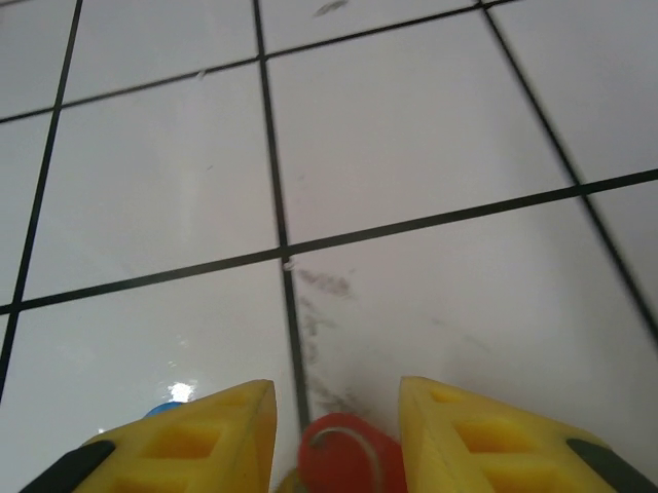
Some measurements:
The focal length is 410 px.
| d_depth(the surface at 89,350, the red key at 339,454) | 25mm |
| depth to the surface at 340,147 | 155mm |
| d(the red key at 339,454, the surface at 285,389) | 24mm |
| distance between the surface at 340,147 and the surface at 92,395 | 119mm |
